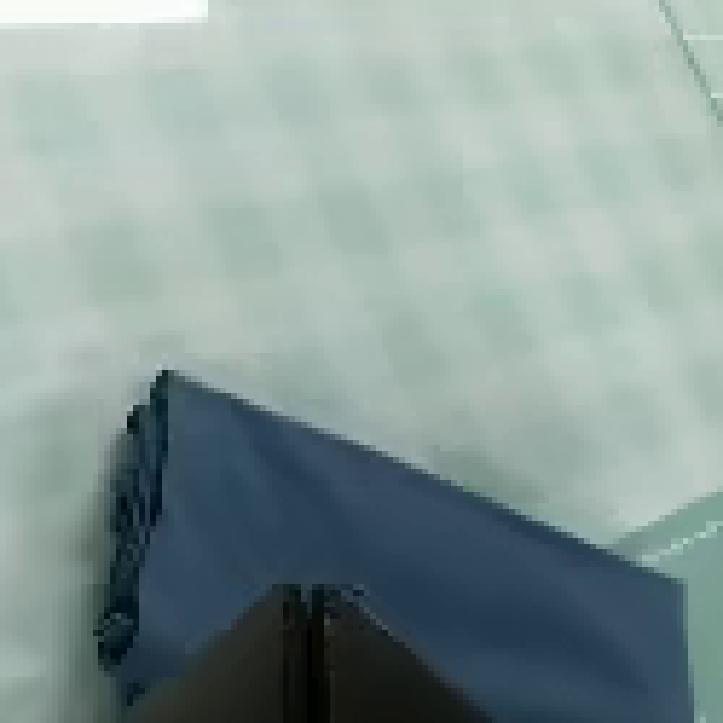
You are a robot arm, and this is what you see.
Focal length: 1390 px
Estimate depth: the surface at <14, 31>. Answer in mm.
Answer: 637
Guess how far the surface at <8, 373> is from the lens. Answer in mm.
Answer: 568
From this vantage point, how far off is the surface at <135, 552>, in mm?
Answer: 550
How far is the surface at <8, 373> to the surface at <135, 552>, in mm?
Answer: 92
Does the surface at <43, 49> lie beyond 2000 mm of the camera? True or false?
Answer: false
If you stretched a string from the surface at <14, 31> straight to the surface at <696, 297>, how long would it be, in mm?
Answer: 462
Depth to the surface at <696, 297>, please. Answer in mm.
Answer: 889
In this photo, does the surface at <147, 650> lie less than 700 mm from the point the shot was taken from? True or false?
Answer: true
